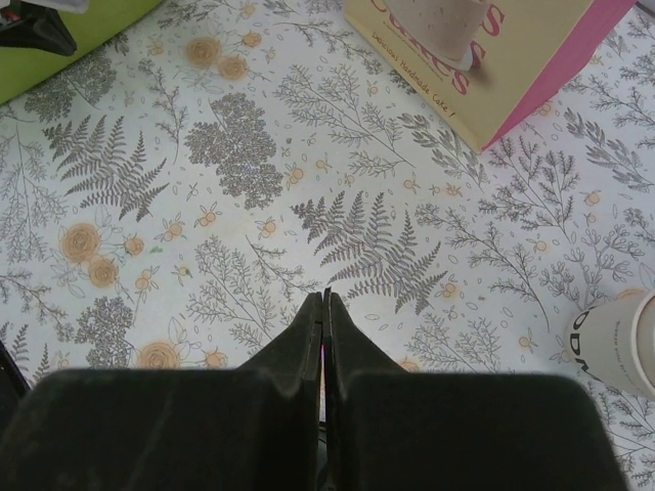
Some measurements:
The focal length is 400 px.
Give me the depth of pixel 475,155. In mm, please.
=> 391 millimetres
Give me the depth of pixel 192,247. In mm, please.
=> 390 millimetres
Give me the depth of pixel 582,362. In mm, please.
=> 323 millimetres
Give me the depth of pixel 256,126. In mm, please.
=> 412 millimetres
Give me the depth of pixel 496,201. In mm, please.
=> 380 millimetres
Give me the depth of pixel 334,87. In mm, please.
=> 415 millimetres
